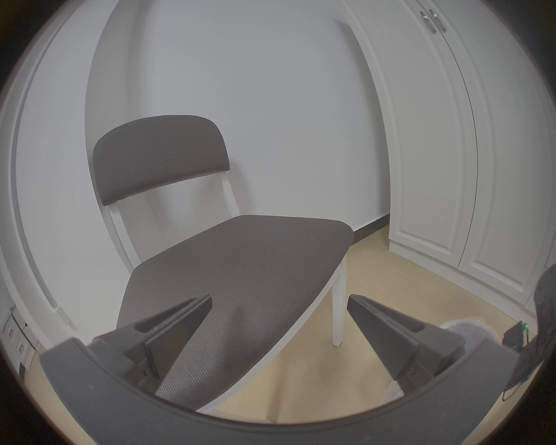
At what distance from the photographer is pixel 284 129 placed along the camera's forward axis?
1.975 ft

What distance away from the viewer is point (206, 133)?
39.6 cm

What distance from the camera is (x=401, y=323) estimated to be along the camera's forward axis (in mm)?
48

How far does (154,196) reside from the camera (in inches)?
19.20

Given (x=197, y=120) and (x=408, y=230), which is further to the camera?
(x=408, y=230)

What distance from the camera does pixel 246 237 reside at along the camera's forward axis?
0.296 m

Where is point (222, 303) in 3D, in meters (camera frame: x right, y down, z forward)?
(-0.059, 0.086, 0.143)

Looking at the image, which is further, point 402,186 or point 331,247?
point 402,186

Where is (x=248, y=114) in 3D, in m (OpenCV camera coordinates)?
(-0.121, -0.452, 0.537)

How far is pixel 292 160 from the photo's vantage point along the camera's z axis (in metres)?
0.650

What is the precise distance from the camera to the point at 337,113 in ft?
2.152

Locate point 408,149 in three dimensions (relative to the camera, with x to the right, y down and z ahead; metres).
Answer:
(0.555, -0.314, 0.469)

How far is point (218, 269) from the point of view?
204mm

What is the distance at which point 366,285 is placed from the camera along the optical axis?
596 millimetres

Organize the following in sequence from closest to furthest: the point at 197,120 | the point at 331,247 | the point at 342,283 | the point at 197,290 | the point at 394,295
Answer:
the point at 197,290 → the point at 331,247 → the point at 342,283 → the point at 197,120 → the point at 394,295

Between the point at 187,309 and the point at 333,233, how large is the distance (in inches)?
8.80

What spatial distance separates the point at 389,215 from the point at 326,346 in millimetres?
1035

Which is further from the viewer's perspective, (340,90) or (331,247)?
(340,90)

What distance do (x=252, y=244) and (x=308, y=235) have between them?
9.9 centimetres

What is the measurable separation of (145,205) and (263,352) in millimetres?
665

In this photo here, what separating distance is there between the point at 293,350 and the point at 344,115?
1100 millimetres

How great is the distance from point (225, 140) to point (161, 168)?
30.8cm

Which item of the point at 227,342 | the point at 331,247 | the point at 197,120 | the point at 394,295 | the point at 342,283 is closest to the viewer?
the point at 227,342
